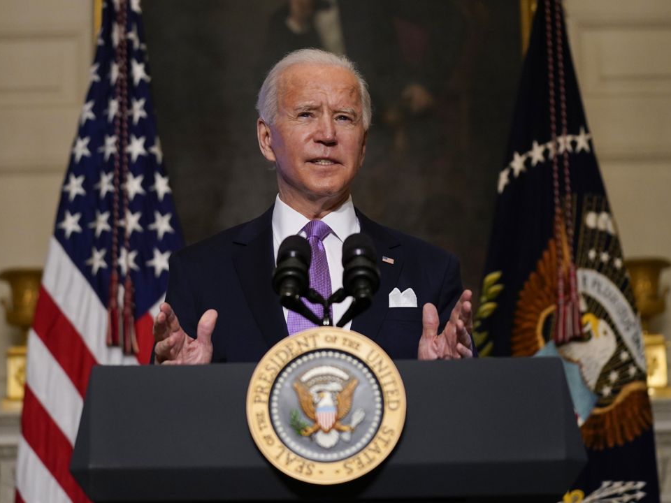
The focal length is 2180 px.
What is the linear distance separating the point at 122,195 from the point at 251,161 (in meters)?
1.39

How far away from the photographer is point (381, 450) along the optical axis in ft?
10.2

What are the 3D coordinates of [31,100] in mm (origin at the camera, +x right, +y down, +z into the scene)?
(-1550, -767, 11091)

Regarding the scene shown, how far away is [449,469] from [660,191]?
8008mm

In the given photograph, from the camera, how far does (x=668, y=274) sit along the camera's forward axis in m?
10.9

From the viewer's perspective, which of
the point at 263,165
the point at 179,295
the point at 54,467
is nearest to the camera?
the point at 179,295

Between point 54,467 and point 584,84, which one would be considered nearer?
point 54,467

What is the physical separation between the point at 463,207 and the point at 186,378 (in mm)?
7581

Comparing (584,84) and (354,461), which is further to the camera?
(584,84)

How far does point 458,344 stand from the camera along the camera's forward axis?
4.07 meters

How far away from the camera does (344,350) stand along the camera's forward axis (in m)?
3.18

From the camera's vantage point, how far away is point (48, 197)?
1093cm

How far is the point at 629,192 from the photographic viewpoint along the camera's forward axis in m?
11.0

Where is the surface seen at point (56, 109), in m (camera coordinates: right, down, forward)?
(-1.42, -0.72, 11.07)

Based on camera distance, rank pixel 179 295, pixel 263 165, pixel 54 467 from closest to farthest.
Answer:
1. pixel 179 295
2. pixel 54 467
3. pixel 263 165

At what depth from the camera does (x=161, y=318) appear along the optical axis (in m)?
3.80

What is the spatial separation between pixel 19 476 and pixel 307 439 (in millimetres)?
5792

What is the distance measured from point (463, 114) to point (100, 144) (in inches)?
84.1

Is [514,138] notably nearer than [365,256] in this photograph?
No

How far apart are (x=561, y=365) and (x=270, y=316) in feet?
4.36

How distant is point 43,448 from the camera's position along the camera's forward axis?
884 centimetres

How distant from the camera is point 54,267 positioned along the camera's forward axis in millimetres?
9326

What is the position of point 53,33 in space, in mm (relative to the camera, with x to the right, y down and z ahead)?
(-1450, -1123, 11201)
